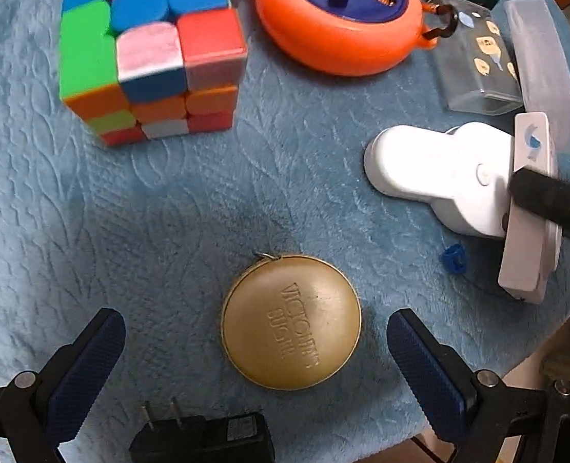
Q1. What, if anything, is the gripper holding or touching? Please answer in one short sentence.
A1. The gripper does not appear to be holding anything.

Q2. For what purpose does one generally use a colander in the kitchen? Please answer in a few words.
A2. Draining water from food

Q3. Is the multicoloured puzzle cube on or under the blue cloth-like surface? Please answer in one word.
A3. On

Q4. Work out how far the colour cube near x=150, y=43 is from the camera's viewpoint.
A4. The depth is 7.0 cm.

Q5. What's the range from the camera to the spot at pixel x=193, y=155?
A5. Roughly 12.2 cm from the viewpoint.

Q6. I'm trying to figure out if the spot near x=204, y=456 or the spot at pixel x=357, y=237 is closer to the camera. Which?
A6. The nearer one is the spot near x=204, y=456.

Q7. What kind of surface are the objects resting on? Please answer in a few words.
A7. A blue, fabric-like surface

